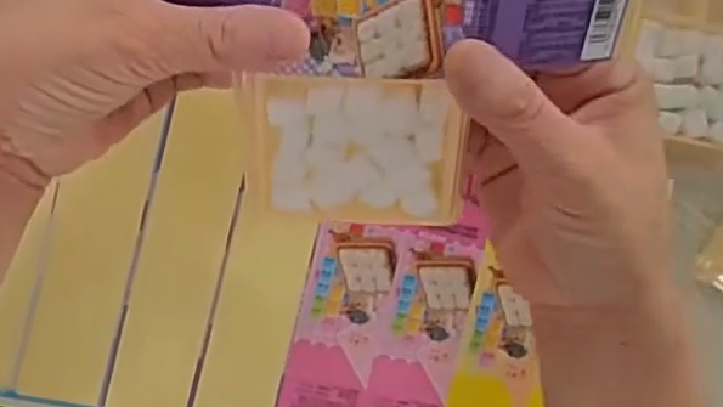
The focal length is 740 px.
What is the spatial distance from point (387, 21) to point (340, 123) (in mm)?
41

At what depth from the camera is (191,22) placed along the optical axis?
0.211 m

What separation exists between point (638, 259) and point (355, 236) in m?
0.144

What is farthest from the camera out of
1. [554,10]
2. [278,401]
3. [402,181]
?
[278,401]

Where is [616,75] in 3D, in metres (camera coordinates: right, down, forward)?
(0.086, -0.043, 0.254)

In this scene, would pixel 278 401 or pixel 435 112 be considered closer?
pixel 435 112

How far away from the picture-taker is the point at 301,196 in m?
0.263

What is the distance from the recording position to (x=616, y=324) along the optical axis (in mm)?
264

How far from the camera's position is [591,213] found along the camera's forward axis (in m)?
0.234

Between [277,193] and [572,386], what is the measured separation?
13.3 centimetres

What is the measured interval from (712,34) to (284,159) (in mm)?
234

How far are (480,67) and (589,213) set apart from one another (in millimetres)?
57

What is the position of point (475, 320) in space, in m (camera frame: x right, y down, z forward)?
(0.055, 0.056, 0.369)

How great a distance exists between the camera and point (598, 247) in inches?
9.40

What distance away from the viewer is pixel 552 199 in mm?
239

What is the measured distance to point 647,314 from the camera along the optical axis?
0.254 m

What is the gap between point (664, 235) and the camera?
0.805 ft

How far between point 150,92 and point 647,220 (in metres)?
0.176

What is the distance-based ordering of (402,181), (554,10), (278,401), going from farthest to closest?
(278,401) → (402,181) → (554,10)

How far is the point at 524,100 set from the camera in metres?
0.225

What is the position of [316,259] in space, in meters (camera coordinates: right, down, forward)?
(-0.021, 0.026, 0.351)

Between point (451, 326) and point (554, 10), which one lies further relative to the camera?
point (451, 326)

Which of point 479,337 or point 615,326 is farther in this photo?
point 479,337
